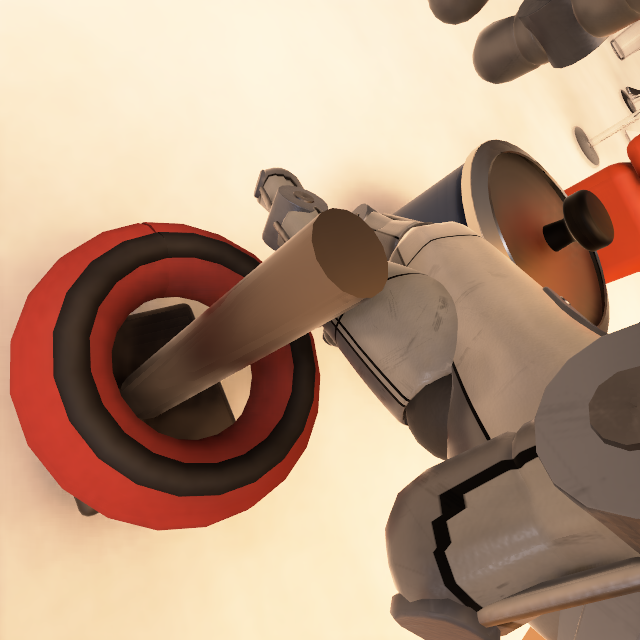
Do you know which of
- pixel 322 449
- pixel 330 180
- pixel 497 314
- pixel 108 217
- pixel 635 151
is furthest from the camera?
pixel 635 151

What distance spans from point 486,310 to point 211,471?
0.088m

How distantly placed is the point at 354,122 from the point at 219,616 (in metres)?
0.345

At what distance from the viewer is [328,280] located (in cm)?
9.0

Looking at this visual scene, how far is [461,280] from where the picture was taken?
108 millimetres

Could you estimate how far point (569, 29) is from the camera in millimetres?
97

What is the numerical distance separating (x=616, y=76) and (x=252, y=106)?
1.078m

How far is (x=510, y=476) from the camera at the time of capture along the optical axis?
42mm

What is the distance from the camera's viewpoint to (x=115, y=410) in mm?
130

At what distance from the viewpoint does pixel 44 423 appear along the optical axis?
12.1 centimetres

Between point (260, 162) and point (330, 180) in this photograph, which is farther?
point (330, 180)

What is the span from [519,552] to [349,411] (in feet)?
0.798

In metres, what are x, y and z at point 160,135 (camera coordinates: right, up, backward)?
(-0.089, 0.103, -0.266)

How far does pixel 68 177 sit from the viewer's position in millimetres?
227

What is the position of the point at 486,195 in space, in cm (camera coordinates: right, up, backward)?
(8.7, 6.5, -24.8)

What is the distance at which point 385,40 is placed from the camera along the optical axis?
0.463 metres

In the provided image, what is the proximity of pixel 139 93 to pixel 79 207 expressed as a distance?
8.6 centimetres

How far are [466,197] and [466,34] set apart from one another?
46.8 cm

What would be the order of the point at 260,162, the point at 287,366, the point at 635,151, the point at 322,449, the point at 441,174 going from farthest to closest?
the point at 441,174
the point at 635,151
the point at 260,162
the point at 322,449
the point at 287,366

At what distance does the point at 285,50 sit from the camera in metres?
0.362

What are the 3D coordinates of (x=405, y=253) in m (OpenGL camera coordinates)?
(0.024, 0.018, -0.131)

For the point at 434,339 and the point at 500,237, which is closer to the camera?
the point at 434,339

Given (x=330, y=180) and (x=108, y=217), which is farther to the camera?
(x=330, y=180)
